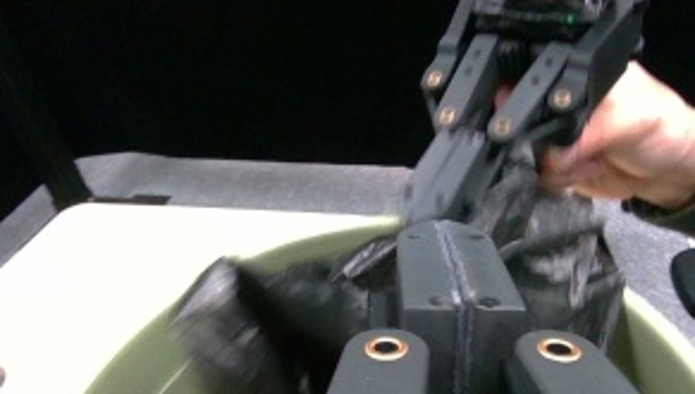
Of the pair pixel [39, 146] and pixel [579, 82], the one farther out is pixel [39, 146].
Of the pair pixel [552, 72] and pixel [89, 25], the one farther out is pixel [89, 25].
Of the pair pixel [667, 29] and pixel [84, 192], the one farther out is pixel [84, 192].
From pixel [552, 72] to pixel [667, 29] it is 123 centimeters.
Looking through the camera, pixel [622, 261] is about 138 centimeters away.
